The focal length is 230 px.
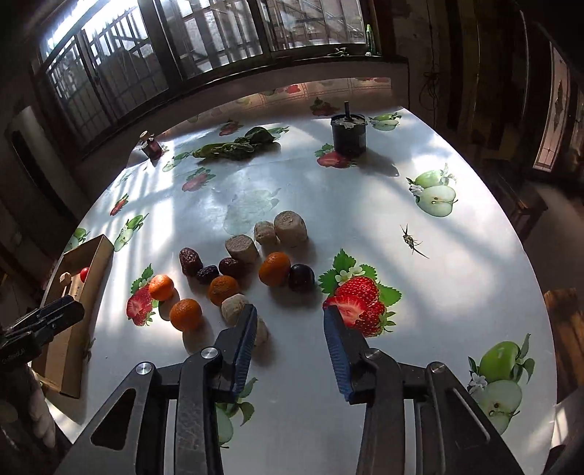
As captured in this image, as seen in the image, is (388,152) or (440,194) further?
(388,152)

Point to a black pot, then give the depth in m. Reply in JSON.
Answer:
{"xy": [348, 135], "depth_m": 0.316}

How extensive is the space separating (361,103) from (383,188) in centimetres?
37.4

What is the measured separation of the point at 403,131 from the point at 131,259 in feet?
1.804

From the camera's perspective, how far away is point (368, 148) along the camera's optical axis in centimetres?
35.4

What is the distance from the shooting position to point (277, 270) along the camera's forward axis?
205 mm

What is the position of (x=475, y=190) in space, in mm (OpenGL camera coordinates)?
(233, 77, -199)

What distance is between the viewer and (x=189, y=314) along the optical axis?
0.643 ft

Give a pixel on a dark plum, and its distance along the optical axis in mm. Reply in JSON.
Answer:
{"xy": [302, 277], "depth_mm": 203}

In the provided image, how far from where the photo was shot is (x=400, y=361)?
0.154 meters

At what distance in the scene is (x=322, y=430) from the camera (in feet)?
0.438

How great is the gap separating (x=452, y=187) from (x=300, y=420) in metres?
0.316

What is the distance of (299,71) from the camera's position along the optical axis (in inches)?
35.60

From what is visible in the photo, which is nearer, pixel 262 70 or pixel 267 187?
pixel 267 187

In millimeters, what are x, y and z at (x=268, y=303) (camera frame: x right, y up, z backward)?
(-20, -50, -215)

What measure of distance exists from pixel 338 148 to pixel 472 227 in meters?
0.250

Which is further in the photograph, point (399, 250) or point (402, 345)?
point (399, 250)

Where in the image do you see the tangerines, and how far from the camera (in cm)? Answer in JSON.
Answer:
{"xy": [274, 268], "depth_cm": 20.5}

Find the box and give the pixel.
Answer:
(78, 292)

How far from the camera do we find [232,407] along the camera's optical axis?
0.157 metres

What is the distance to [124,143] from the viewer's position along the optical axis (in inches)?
46.47
